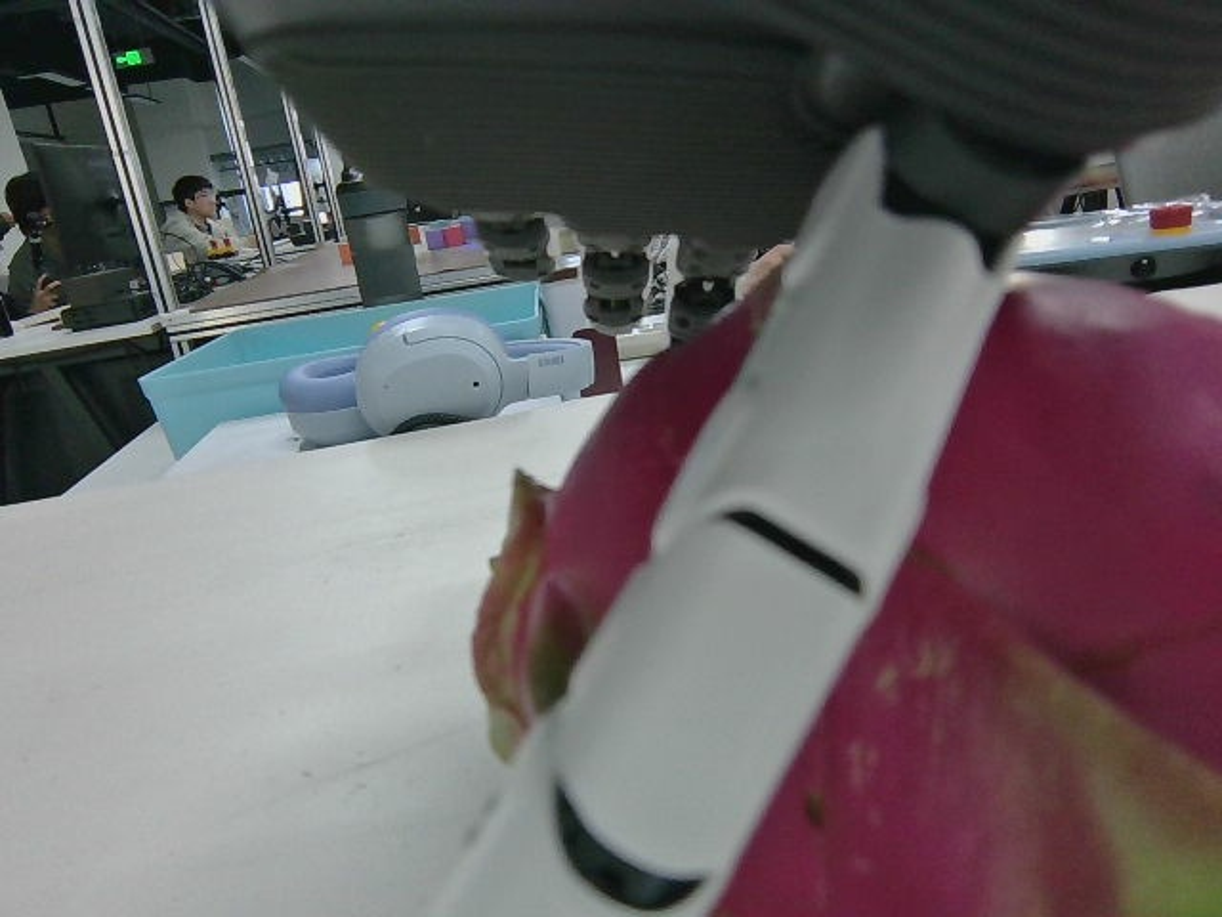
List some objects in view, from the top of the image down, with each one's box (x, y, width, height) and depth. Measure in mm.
1. dark gray tumbler: [336, 180, 86, 128]; 978 mm
2. light blue plastic bin: [139, 283, 403, 174]; 690 mm
3. white headphones: [281, 309, 313, 136]; 509 mm

